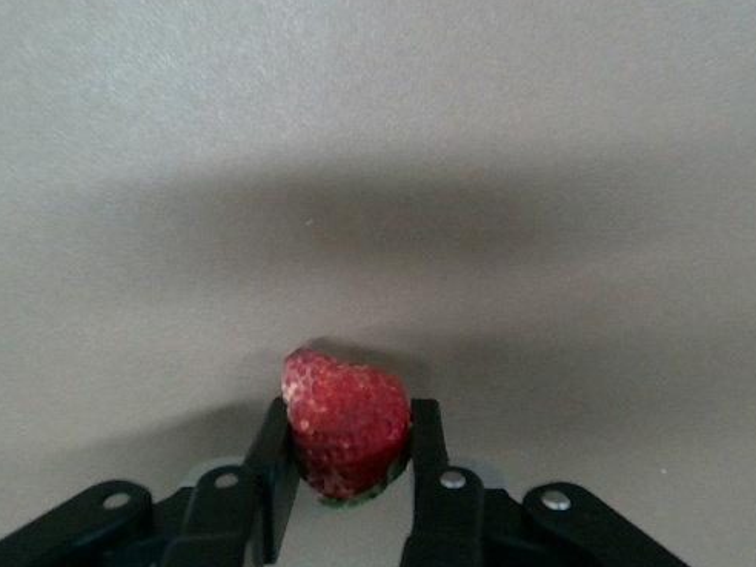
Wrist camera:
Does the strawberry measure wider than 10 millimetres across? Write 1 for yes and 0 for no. 1
